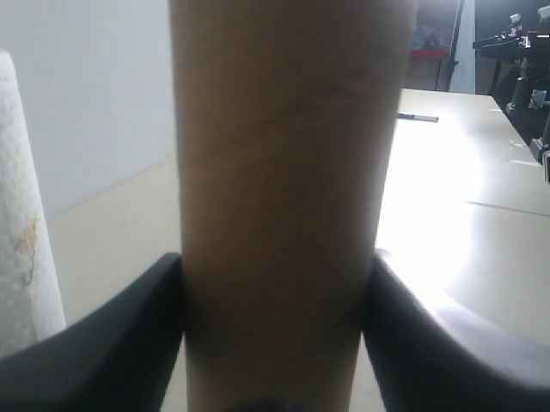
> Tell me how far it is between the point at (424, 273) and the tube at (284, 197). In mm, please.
445
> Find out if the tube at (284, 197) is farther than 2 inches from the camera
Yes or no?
Yes
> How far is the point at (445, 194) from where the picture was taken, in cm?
71.3
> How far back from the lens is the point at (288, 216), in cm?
8.5
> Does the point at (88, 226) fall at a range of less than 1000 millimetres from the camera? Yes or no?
Yes
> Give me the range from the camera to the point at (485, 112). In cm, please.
142.4
